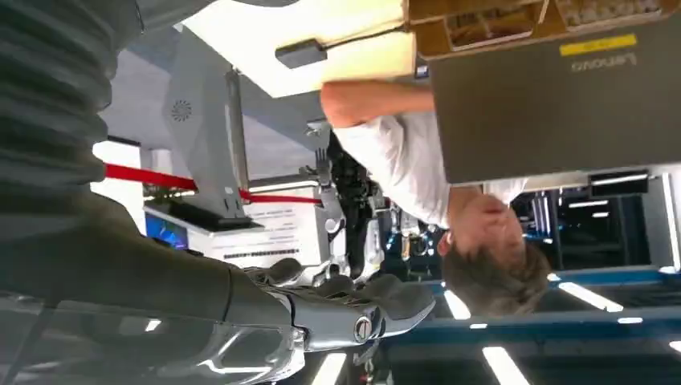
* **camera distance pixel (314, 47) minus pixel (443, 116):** 114 mm
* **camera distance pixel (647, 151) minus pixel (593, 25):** 105 mm
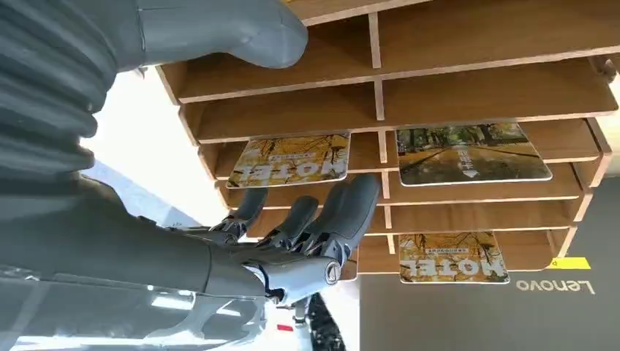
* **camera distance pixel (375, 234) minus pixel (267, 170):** 56 mm
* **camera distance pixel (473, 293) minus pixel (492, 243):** 126 mm
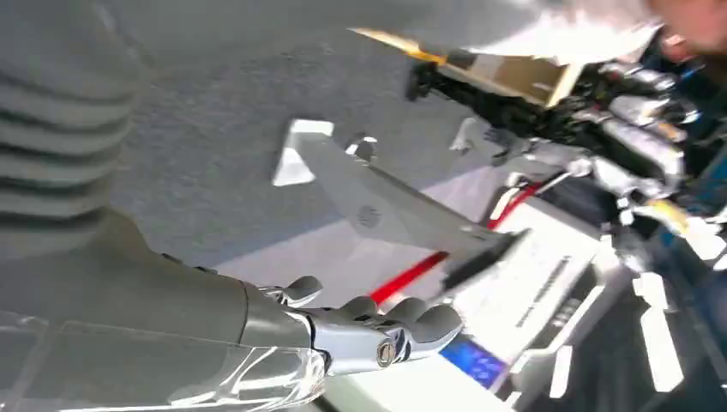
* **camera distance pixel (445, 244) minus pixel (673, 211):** -274 mm
